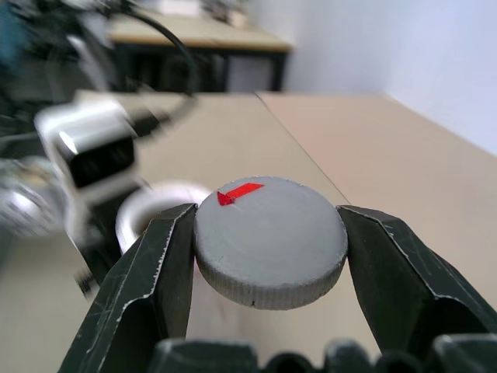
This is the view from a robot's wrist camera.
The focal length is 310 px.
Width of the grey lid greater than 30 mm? Yes
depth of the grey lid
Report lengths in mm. About 93 mm
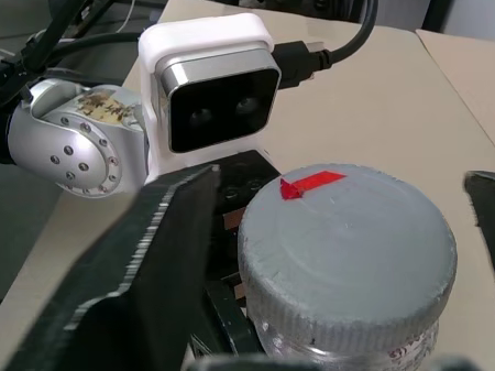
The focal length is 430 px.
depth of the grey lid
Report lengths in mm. About 97 mm
